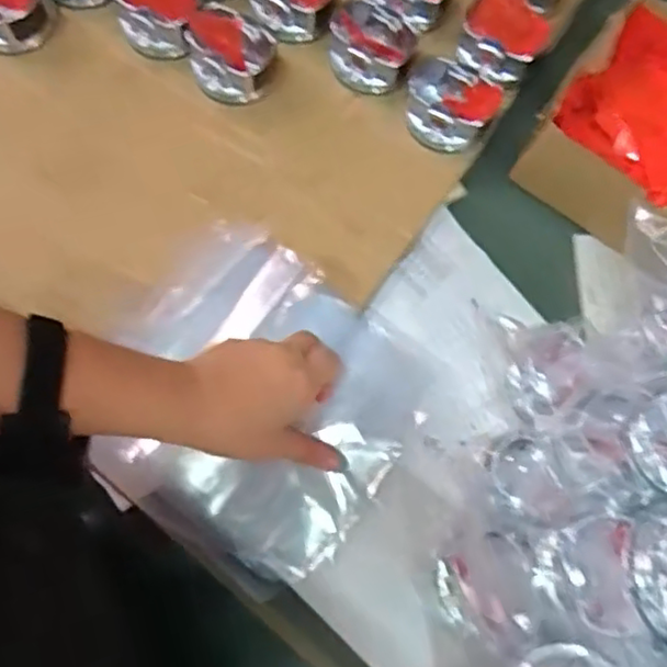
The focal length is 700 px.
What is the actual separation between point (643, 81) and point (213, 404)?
1.391 ft

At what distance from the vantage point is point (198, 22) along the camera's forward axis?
560 mm

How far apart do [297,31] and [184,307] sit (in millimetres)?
258

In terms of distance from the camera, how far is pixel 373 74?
22.47 inches

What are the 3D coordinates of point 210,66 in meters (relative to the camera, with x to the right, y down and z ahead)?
(-0.099, -0.215, 0.565)

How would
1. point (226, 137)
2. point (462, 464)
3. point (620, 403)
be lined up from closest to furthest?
point (620, 403), point (462, 464), point (226, 137)

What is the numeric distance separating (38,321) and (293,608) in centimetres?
26.5

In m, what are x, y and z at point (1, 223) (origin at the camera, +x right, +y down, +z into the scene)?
(-0.255, -0.085, 0.539)

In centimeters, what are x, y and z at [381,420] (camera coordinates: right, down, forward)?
(3.6, 6.5, 52.8)

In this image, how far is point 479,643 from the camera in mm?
470

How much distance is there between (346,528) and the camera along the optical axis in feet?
1.663

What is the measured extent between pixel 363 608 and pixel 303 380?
0.562 feet

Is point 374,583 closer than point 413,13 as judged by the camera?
Yes

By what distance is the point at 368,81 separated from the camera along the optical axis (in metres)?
0.579

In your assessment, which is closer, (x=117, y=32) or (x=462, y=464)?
(x=462, y=464)

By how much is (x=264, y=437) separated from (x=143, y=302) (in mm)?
159

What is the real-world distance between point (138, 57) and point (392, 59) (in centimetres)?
21.0

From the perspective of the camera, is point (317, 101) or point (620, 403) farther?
point (317, 101)

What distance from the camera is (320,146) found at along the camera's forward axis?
589 mm

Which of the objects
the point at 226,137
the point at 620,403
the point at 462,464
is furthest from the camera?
the point at 226,137

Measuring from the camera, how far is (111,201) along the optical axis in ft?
1.802

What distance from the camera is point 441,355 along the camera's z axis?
0.546 m

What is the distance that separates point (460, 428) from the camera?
0.531 m
